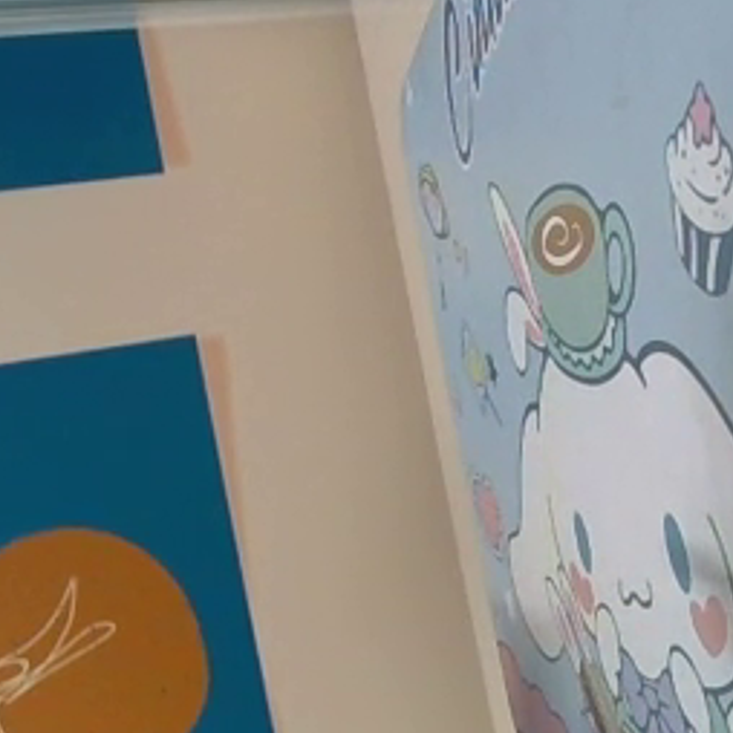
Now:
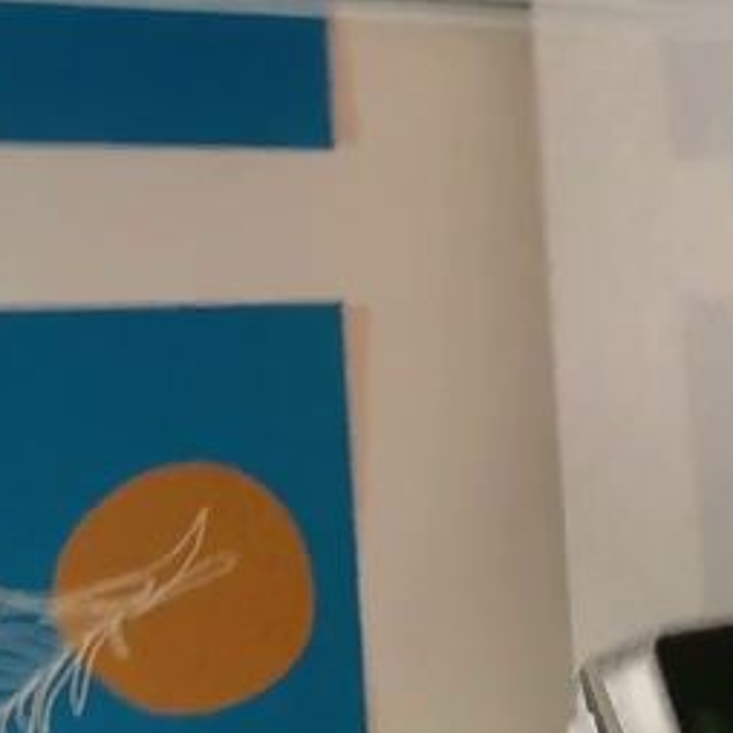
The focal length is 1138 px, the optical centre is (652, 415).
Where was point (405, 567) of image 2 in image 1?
[300, 605]
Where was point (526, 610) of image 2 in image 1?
[437, 631]
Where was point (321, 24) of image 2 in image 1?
[130, 35]
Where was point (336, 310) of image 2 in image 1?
[190, 344]
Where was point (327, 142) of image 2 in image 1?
[155, 164]
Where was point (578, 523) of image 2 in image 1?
[467, 540]
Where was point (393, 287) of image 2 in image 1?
[247, 311]
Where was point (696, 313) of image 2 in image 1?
hidden
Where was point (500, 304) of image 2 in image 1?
[366, 313]
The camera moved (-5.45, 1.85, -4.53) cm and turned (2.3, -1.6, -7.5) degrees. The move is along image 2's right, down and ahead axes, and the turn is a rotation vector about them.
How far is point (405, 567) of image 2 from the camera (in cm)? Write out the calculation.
In image 1: (300, 605)
Lens distortion: small
With the camera's turn undone = (300, 605) rotated by (-2.3, 1.6, 7.5) degrees = (308, 605)
Shift in x = 308 − 405 = -97 px
Pixels from centre = 308 − 652 = -344 px
Depth = (focal length × move right − pixels from centre × move ahead) / shift = (1138 × (-5.45) − (-344) × (-4.53)) / (-97) = (-6202.1 − 1558.32) / (-97) = -7760.42 / (-97) = 80.0 cm
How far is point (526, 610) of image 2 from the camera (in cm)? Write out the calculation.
In image 1: (437, 631)
Lens distortion: small
With the camera's turn undone = (437, 631) rotated by (-2.3, 1.6, 7.5) degrees = (439, 649)
Shift in x = 439 − 526 = -87 px
Pixels from centre = 439 − 652 = -213 px
Depth = (focal length × move right − pixels from centre × move ahead) / shift = (1138 × (-5.45) − (-213) × (-4.53)) / (-87) = (-6202.1 − 964.89) / (-87) = -7166.99 / (-87) = 82.4 cm
